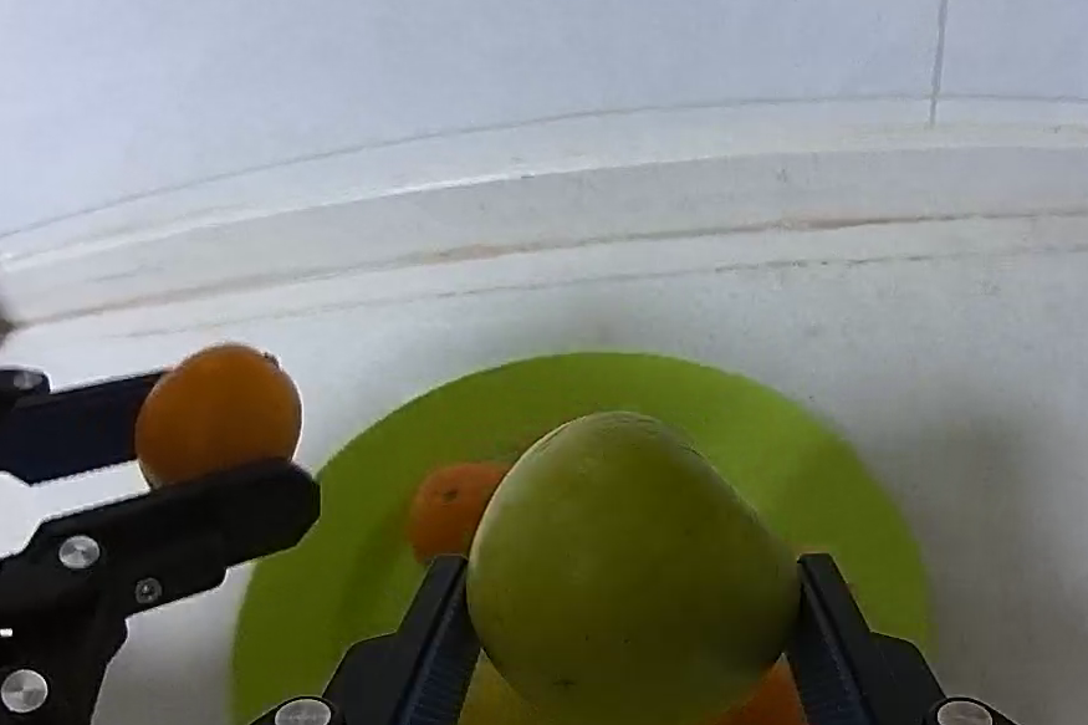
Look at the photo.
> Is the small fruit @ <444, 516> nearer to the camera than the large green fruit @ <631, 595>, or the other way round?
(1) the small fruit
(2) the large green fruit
2
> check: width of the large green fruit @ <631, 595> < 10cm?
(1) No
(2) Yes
2
